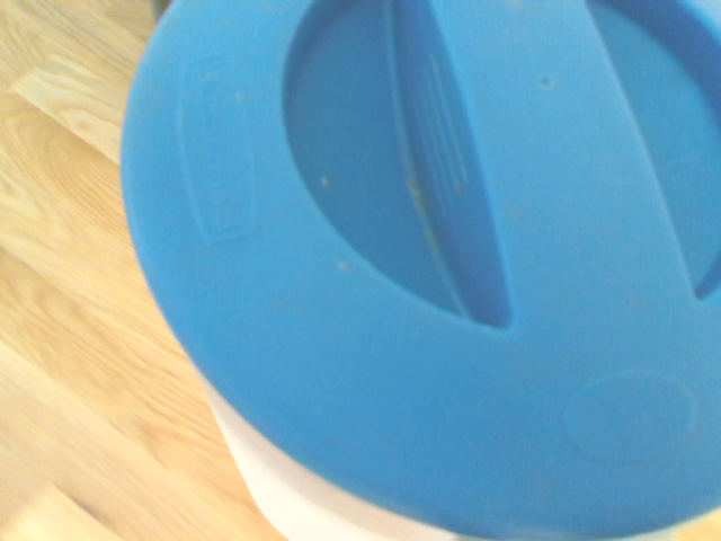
Of the surface at x=160, y=512 and the surface at x=119, y=44, which sits deeper in the scene?
a) the surface at x=119, y=44 b) the surface at x=160, y=512
Answer: a) the surface at x=119, y=44
What depth would a depth sensor at the camera report for the surface at x=168, y=387?
a) 79 cm b) 135 cm c) 46 cm
Answer: c) 46 cm
What depth would a depth sensor at the camera report for the surface at x=114, y=354?
a) 31 cm b) 47 cm
Answer: b) 47 cm
The surface at x=114, y=354 is how far from the surface at x=144, y=446?
a) 11 cm b) 7 cm
Answer: b) 7 cm
I need to know if the surface at x=144, y=446 is closer than 100 cm to the camera.
a) Yes b) No
Answer: a) Yes
What is the depth value of the surface at x=110, y=463?
a) 127 cm b) 44 cm c) 26 cm d) 75 cm
Answer: b) 44 cm
Distance of the surface at x=25, y=340 from the lens?
a) 28 cm b) 46 cm
Answer: b) 46 cm
